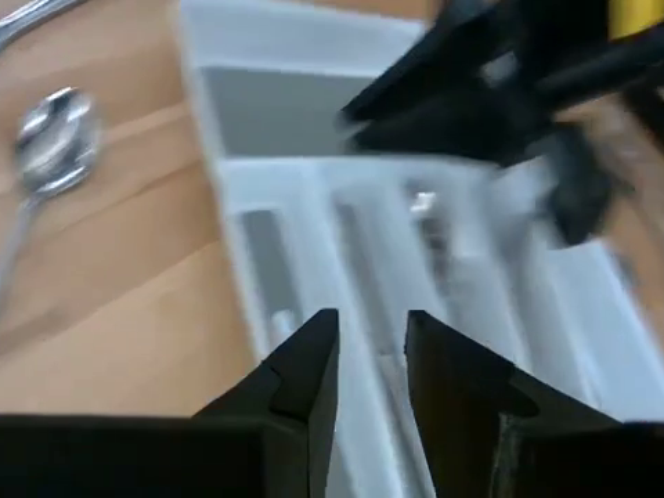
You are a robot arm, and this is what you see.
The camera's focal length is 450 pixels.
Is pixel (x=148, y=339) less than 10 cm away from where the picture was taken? No
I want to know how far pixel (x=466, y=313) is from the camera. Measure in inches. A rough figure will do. Pixel (x=466, y=313) sits about 13 in away.
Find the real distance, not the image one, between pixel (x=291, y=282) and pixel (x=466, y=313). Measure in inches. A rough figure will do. About 5 in, straight-line.
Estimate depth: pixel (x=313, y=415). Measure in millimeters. The camera is 65 mm from pixel (x=313, y=415).
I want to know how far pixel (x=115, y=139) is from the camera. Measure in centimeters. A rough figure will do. The depth is 27 cm.
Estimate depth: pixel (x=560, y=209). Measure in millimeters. I'd estimate 197 mm.
